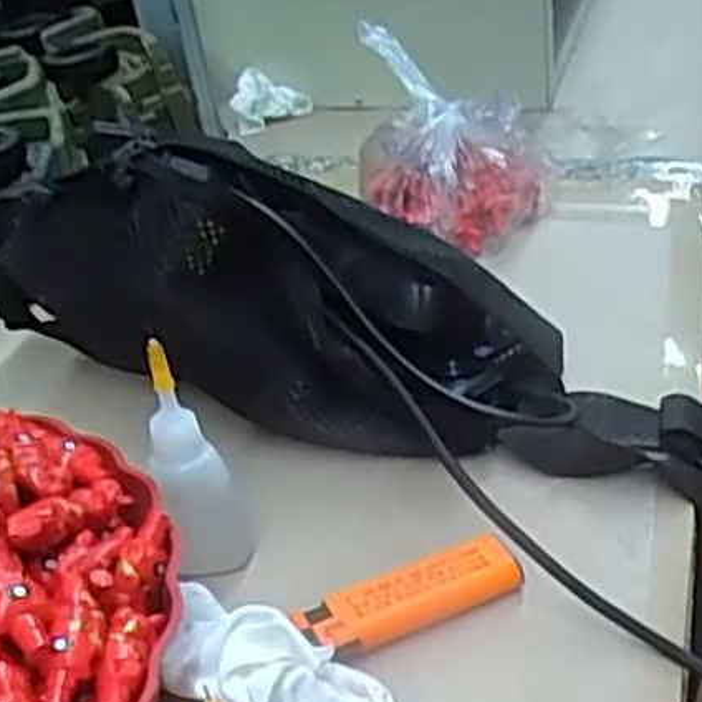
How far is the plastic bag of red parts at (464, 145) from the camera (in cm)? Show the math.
Edges: (362, 22), (496, 247)
Physical span ≈ 14.6 cm
Apparent span = √((496 - 362)² + (247 - 22)²) = 262 px
Focal length ≈ 1070 px
Depth = focal length × physical span / apparent span = 1070 × 14.6 / 262 = 59.6 cm
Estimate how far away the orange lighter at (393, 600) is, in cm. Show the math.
Edges: (308, 638), (515, 557)
Physical span ≈ 7.7 cm
Apparent span = √((515 - 308)² + (638 - 557)²) = 222 px
Depth = focal length × physical span / apparent span = 1070 × 7.7 / 222 = 37.1 cm
